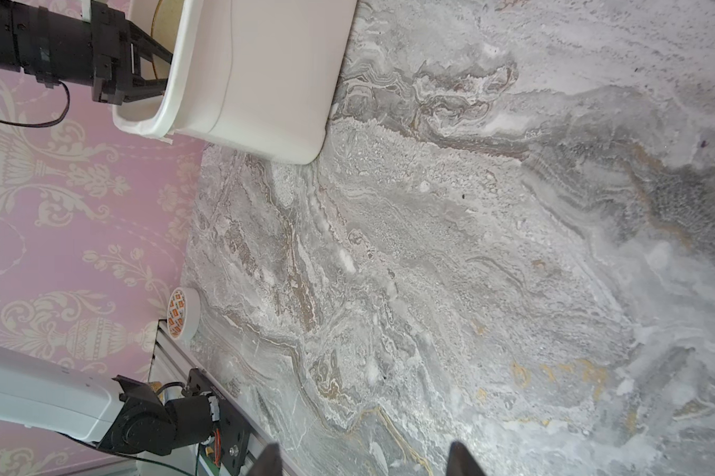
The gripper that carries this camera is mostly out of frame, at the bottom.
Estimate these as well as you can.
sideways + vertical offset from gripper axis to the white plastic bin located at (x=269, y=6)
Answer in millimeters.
left: 89 mm, then up: 141 mm

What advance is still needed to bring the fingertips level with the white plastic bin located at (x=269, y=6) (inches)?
13.4 in

